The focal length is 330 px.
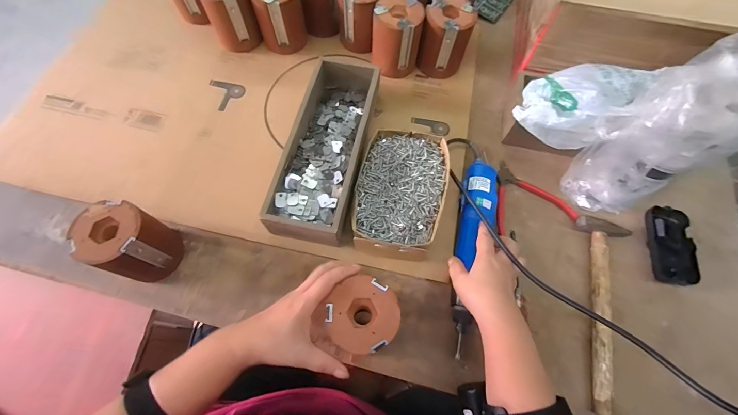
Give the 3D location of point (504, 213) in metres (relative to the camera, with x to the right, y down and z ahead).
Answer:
(0.201, 0.010, 0.490)

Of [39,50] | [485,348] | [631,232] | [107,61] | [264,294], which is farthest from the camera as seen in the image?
[39,50]

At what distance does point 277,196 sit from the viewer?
16.89 inches

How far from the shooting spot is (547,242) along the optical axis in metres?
0.479

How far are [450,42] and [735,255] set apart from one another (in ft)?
1.668

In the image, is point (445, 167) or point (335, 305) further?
point (445, 167)

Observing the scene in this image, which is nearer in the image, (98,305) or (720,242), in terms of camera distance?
(720,242)

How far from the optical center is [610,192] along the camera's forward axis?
18.61 inches

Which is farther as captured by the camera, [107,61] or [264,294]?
[107,61]

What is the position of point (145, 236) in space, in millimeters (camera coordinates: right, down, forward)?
(-266, 34, 393)

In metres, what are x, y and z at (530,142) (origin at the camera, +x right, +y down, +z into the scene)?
(0.247, -0.099, 0.507)

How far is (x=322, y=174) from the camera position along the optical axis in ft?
1.507

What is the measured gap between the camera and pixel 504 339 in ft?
1.107

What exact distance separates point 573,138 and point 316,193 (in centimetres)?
36.8

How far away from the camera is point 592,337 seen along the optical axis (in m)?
0.416

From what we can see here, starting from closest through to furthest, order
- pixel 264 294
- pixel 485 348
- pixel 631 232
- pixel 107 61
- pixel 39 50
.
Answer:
pixel 485 348, pixel 264 294, pixel 631 232, pixel 107 61, pixel 39 50

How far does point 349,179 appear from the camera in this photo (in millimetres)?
432

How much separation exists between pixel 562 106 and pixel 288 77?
437 millimetres

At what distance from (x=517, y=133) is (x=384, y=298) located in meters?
0.341

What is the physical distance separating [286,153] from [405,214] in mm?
182

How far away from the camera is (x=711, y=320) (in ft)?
1.448

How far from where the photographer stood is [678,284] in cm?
43.8

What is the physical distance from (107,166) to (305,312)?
1.287 ft
